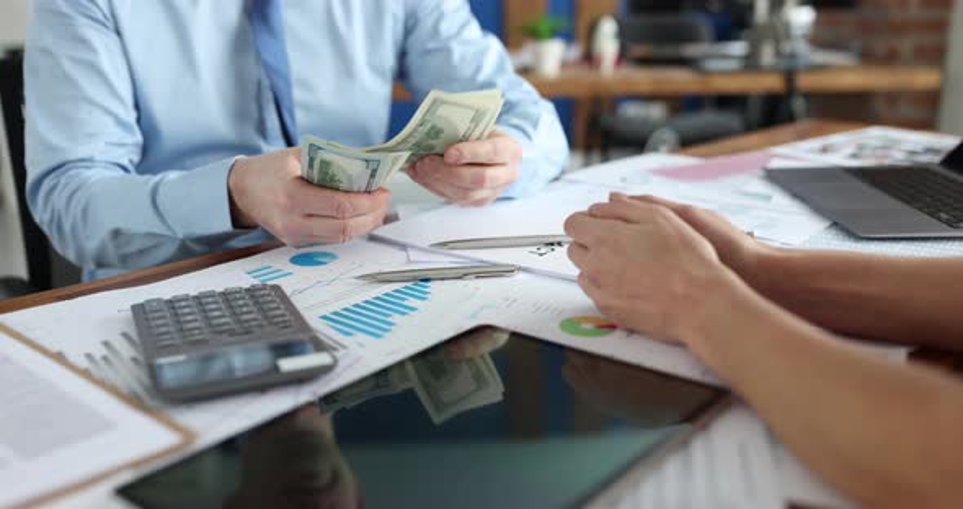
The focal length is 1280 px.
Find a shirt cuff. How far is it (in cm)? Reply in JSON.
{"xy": [198, 201], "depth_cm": 120.5}
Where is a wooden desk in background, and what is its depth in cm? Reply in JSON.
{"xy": [717, 85], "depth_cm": 284.6}
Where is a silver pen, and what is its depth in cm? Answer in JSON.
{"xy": [443, 273], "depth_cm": 110.7}
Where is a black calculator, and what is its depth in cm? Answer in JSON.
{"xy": [227, 343], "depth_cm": 93.3}
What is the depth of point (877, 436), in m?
0.79
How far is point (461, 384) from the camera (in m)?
0.92
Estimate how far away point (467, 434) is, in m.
0.86
